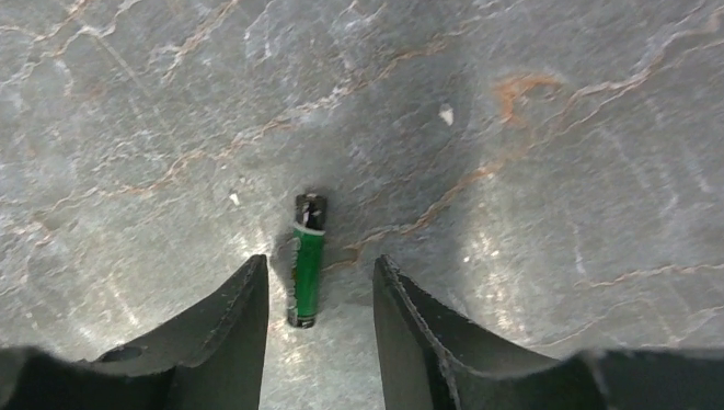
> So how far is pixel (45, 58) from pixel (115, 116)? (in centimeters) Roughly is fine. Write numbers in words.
Three centimetres.
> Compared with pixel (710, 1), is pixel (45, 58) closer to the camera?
No.
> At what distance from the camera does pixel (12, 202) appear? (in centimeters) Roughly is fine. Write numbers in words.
Sixteen centimetres.
